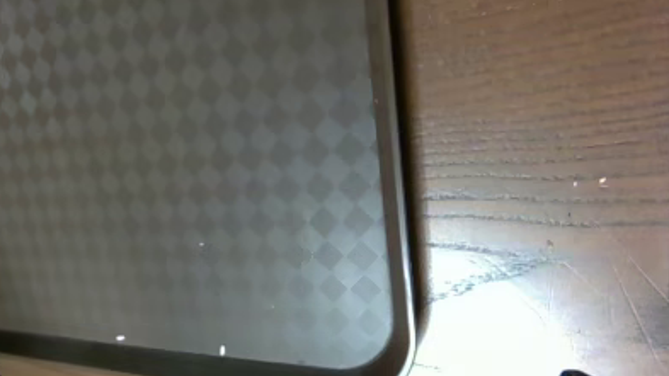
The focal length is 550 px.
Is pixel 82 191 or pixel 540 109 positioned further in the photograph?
pixel 82 191

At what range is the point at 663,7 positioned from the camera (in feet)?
0.706

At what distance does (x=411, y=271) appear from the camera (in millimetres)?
265

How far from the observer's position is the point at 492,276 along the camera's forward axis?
0.845 ft

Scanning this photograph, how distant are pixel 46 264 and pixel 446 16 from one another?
0.965 feet

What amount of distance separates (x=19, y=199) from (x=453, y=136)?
282mm

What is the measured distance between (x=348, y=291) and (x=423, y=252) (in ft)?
0.144

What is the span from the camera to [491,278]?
0.258 metres

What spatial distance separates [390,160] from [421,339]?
0.091 m

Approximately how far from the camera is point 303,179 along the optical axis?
0.276 meters

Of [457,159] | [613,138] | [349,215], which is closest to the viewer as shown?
[613,138]

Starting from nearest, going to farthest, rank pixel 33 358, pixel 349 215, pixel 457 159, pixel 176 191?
1. pixel 457 159
2. pixel 349 215
3. pixel 176 191
4. pixel 33 358

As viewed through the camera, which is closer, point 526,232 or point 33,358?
point 526,232

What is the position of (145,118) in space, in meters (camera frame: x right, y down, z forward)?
(-0.105, -0.039, 0.299)

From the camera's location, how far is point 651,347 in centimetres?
24.2

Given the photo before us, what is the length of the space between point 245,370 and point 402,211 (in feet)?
0.449

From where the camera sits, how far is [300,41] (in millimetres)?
261

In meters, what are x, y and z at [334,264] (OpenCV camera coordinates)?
(-0.001, 0.039, 0.281)

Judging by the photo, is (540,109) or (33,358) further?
(33,358)

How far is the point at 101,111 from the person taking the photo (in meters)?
0.308

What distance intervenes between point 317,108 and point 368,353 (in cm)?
12.7

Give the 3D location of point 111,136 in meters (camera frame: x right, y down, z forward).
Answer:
(-0.130, -0.030, 0.310)

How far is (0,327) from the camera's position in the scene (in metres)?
0.388
